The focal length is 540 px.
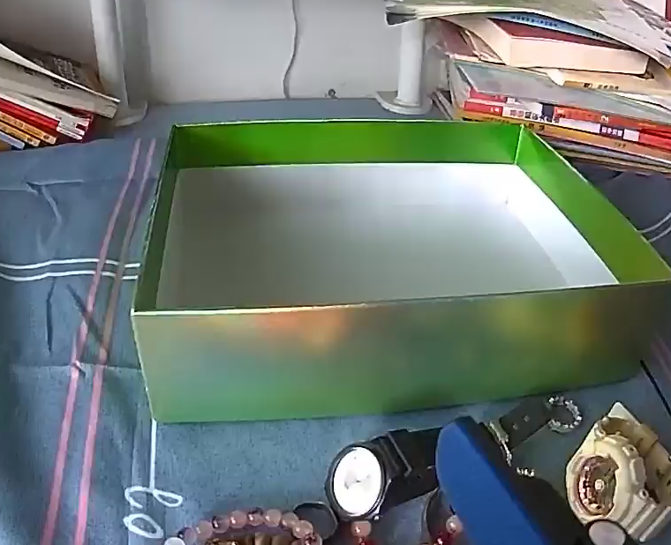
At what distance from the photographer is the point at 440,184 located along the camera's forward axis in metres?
0.424

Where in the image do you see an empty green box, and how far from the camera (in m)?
[390,360], 0.241 m

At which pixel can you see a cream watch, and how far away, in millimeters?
(624, 474), 198 millimeters

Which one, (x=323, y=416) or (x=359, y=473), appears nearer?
(x=359, y=473)

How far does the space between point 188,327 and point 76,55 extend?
52.7 cm

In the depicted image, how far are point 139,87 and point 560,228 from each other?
0.515 m

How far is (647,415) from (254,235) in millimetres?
288

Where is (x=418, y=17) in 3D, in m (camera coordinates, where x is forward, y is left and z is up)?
(0.397, -0.074, 0.200)

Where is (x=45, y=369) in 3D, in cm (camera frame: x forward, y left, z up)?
(26.6, 15.8, -5.5)

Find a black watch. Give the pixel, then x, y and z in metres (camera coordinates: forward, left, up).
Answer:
(358, 478), at (0.212, -0.012, -0.084)

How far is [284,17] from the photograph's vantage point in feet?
1.997

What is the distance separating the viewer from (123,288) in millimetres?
328

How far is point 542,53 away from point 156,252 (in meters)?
0.365

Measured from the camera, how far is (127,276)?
0.337m

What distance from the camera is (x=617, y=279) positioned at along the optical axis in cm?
30.7

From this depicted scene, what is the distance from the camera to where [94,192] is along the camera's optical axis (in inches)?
16.69

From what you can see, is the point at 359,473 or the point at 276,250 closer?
the point at 359,473

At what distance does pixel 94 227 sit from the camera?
0.382 metres

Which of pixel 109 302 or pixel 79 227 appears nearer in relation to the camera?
pixel 109 302

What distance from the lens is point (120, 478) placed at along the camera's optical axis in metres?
0.221
